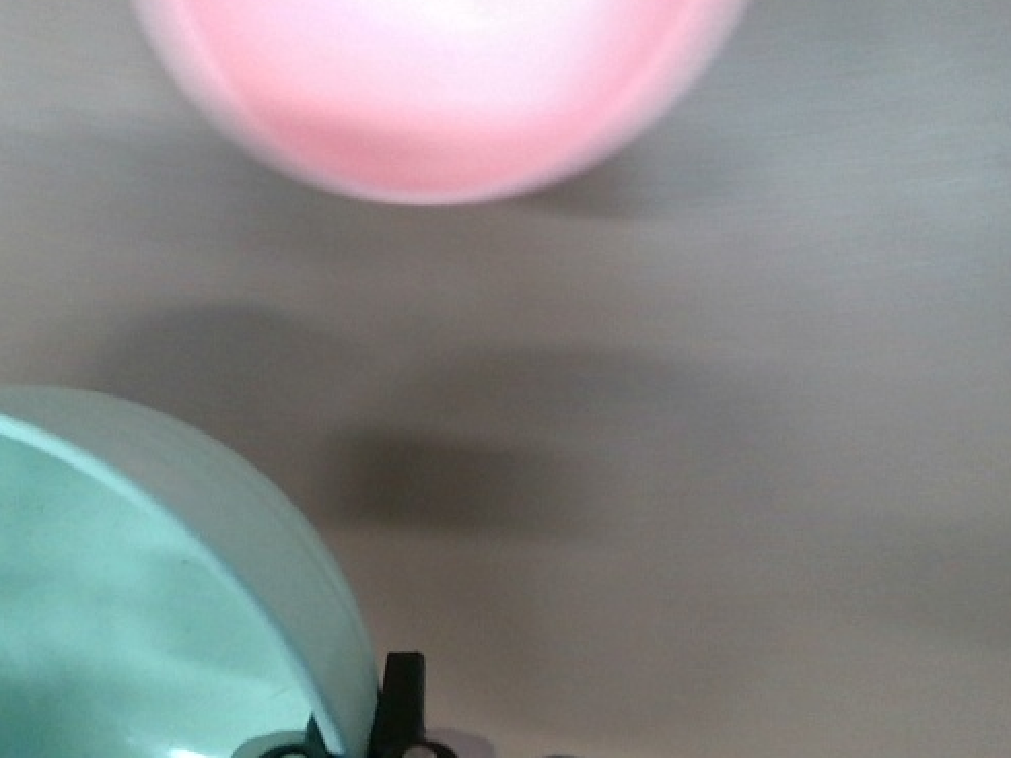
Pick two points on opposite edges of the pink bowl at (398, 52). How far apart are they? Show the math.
True size ≈ 16.1 cm
Edge pixels: (159, 53), (713, 53)
Size in the image = 713 − 159 = 554 px
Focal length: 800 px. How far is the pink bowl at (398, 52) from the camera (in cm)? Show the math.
Depth = focal length × true size ÷ size in the image = 800 × 16.1 ÷ 554 = 23.2 cm
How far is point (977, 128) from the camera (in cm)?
20.2
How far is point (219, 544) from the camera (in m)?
0.12
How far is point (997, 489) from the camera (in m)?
0.22
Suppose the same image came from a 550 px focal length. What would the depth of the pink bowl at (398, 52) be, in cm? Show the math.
Depth = focal length × true size ÷ size in the image = 550 × 16.1 ÷ 554 = 16.0 cm
